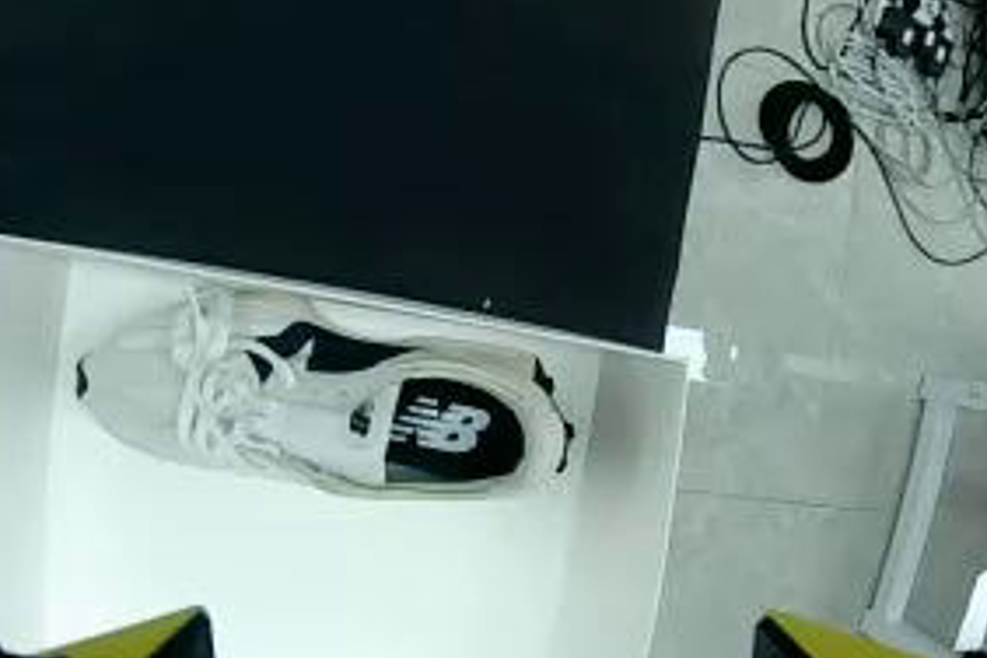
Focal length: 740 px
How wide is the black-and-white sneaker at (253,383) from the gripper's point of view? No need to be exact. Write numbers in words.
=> eight centimetres
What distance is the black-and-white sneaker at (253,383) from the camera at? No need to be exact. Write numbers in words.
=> thirty-eight centimetres
